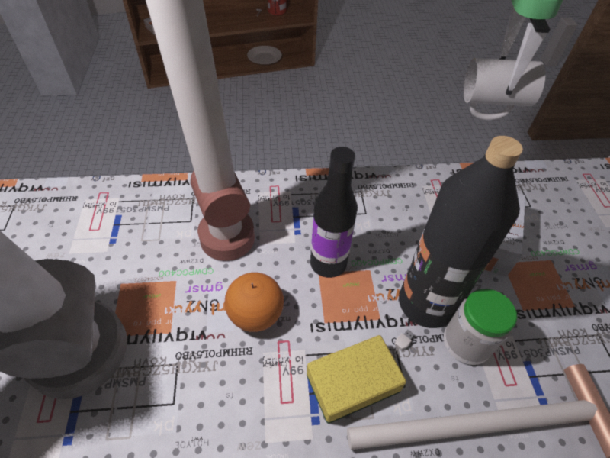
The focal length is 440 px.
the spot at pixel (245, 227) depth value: 712 mm.
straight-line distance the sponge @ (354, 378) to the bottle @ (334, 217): 208 mm.
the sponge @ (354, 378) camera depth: 563 mm.
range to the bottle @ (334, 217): 587 mm.
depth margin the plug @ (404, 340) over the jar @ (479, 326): 83 mm.
